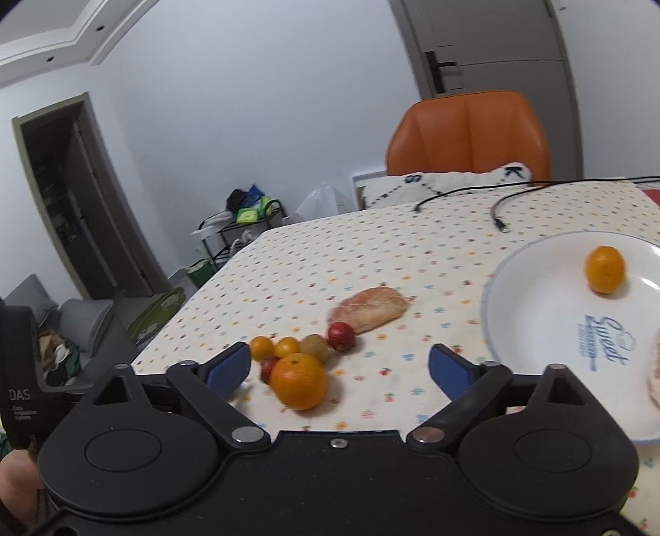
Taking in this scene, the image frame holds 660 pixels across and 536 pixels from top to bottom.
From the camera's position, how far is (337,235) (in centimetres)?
48.1

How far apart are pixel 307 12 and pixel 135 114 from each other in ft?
5.315

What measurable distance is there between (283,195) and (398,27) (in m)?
1.266

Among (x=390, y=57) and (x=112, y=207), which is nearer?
(x=390, y=57)

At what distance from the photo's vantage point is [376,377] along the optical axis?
0.220m

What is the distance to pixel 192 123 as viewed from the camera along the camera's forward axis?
1817 millimetres

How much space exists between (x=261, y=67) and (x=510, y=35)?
55.83 inches

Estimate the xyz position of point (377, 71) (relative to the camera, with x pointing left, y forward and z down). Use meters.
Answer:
(-0.200, 1.378, -1.076)

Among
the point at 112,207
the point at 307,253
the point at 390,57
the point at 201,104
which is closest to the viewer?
the point at 307,253

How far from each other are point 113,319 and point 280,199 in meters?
1.275

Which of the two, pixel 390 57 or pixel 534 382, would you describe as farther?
pixel 390 57

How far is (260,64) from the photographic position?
1.497 m

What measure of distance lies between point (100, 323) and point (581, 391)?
170.1cm

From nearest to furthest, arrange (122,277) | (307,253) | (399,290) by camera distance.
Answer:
1. (399,290)
2. (307,253)
3. (122,277)

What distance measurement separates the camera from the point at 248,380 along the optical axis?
256mm

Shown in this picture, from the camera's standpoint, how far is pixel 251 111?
1.687 metres

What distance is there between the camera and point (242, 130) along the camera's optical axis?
5.805ft

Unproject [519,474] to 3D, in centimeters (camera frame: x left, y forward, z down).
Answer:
(-3.2, 4.0, 3.6)

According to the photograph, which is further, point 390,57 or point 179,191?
point 179,191

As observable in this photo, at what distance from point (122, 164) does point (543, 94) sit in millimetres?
3109

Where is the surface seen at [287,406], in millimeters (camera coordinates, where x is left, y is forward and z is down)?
(37, 204, 94)

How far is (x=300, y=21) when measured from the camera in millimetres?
1296

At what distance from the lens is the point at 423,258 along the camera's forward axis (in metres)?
0.346
